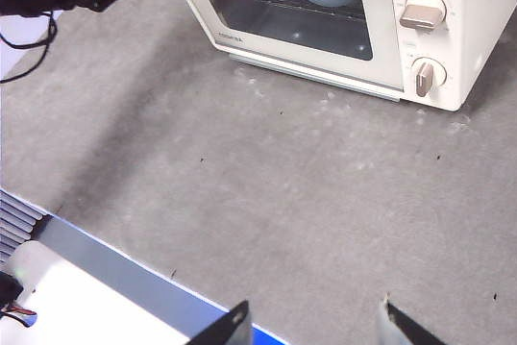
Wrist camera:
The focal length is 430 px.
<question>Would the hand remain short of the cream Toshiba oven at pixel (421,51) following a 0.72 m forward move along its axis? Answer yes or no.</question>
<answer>no</answer>
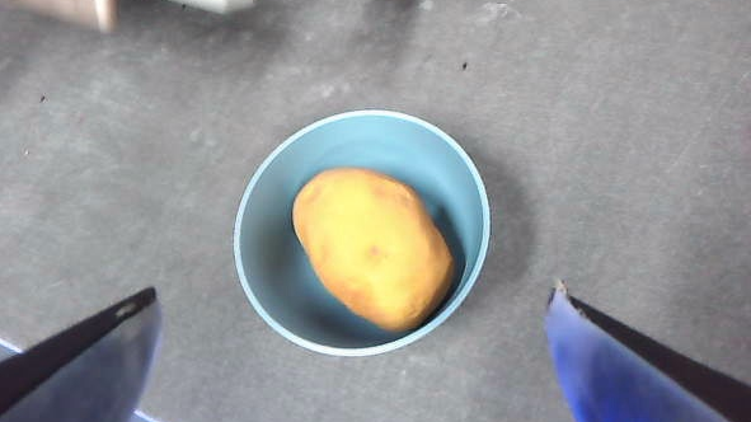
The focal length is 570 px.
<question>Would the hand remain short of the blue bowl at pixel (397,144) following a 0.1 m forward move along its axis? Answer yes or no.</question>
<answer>yes</answer>
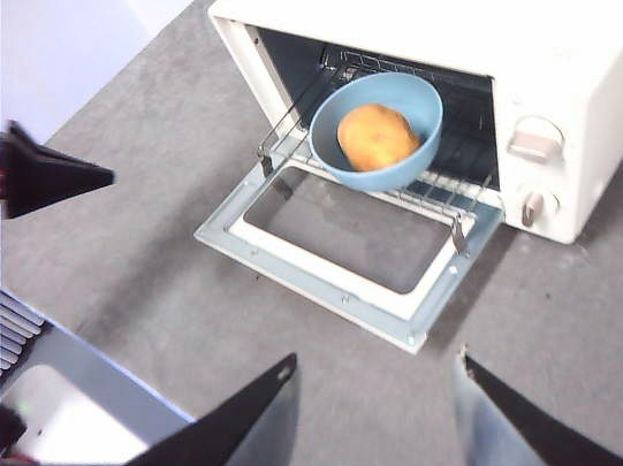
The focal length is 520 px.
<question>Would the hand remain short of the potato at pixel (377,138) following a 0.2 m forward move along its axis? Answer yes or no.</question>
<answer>yes</answer>
